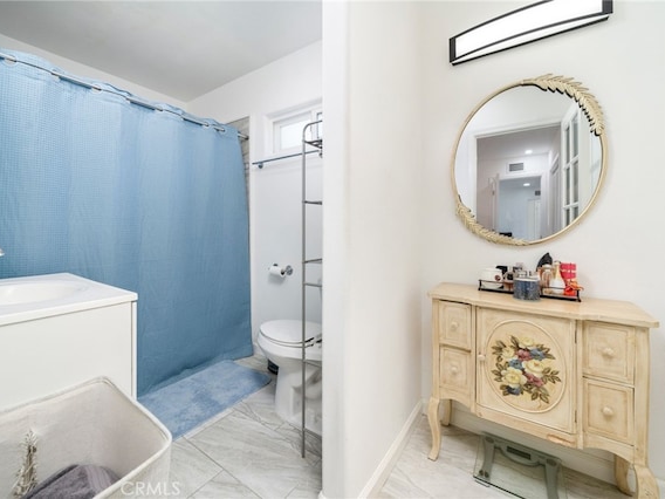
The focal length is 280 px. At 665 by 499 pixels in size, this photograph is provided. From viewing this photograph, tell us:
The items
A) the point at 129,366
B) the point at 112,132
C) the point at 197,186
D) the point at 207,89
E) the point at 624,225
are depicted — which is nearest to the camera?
the point at 129,366

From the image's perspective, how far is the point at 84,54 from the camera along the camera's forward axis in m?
2.05

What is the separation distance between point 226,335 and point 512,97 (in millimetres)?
2520

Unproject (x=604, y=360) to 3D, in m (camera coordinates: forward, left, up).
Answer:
(1.08, -0.97, -0.40)

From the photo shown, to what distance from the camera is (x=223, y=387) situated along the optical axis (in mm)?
1958

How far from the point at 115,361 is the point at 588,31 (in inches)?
92.4

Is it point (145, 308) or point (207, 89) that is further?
point (207, 89)

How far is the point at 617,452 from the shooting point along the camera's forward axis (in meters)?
1.06

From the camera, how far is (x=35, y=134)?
4.63 ft

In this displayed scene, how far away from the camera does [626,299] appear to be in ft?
4.16

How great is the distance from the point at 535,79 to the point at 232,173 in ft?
6.85

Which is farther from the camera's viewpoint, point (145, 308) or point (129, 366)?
point (145, 308)

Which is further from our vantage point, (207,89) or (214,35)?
(207,89)

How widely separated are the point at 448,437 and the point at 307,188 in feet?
5.89

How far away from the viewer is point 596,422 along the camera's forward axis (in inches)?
43.1

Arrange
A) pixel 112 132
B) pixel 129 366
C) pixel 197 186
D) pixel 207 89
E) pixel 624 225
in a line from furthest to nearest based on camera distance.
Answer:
1. pixel 207 89
2. pixel 197 186
3. pixel 112 132
4. pixel 624 225
5. pixel 129 366

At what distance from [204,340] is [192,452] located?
97 centimetres

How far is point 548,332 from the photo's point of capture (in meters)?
1.16

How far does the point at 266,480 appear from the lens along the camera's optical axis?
1.23 meters

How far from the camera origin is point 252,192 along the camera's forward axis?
2.52 metres

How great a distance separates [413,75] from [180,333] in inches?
91.0

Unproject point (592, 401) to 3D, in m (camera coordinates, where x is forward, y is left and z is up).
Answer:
(1.10, -0.95, -0.56)

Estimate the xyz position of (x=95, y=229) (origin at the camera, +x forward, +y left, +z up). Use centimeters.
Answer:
(166, 146, 13)
